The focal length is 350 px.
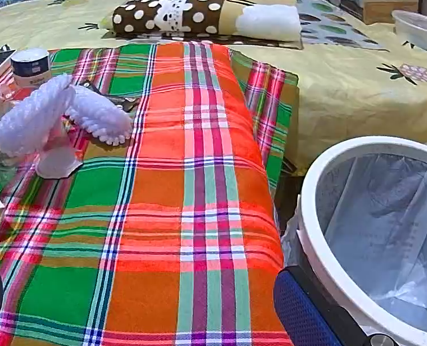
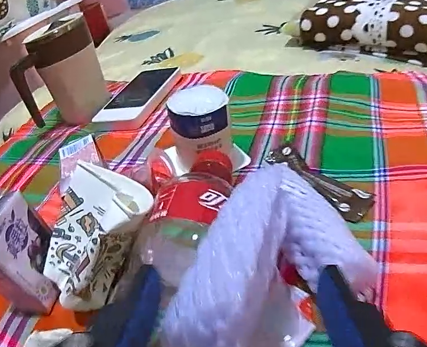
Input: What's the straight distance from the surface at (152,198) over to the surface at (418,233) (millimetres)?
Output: 166mm
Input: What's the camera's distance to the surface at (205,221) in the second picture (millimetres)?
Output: 177mm
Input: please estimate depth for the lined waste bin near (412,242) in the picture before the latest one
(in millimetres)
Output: 378mm
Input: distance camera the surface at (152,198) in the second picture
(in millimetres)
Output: 194mm
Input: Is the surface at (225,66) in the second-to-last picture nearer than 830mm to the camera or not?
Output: Yes
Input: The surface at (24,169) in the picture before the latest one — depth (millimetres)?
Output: 291mm
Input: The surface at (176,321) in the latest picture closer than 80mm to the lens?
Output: No
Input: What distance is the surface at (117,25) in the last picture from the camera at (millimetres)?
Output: 1362mm
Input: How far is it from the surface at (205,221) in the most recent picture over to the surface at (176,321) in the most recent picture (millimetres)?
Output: 67mm
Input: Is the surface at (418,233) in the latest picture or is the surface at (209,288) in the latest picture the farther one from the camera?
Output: The surface at (418,233) in the latest picture
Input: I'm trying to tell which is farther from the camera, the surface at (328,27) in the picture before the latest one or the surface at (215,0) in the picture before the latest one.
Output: The surface at (328,27) in the picture before the latest one
